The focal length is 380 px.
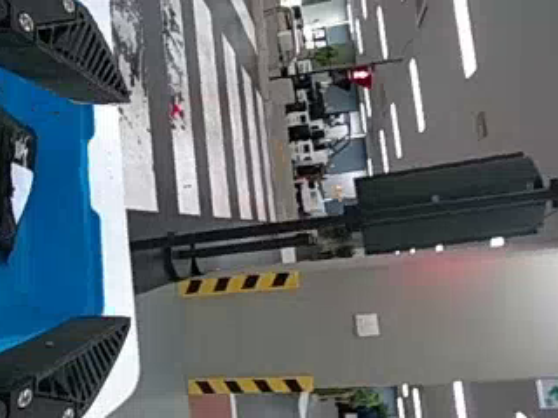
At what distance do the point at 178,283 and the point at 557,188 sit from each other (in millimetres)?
2048

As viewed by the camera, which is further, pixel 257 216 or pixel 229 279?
pixel 257 216

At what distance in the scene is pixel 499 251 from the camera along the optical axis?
2226 millimetres

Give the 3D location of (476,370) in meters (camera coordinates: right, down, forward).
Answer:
(1.094, 0.894, 2.119)

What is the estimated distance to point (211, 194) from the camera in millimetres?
3361

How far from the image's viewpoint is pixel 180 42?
9.787 ft

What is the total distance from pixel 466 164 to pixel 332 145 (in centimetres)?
757.9

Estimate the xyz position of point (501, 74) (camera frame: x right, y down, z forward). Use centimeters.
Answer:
(203.1, -123.9, 349.4)

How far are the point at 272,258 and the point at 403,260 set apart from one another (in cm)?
365.9

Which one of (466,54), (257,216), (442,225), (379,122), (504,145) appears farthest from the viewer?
(379,122)

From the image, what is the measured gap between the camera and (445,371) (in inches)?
84.39

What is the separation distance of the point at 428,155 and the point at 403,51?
1996 millimetres

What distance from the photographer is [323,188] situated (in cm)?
935.0

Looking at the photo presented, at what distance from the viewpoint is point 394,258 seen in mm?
2337

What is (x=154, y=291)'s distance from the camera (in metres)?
2.14

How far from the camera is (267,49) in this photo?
23.465ft

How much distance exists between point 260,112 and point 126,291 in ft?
19.80

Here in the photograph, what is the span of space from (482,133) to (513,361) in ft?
8.92

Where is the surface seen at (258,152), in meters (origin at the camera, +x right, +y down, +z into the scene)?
(-0.310, -0.862, 5.753)

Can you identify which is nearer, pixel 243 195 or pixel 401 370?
pixel 401 370

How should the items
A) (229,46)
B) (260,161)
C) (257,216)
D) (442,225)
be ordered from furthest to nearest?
(260,161) > (257,216) > (229,46) > (442,225)

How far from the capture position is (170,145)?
8.555 feet

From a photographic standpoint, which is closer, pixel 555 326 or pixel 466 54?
pixel 555 326
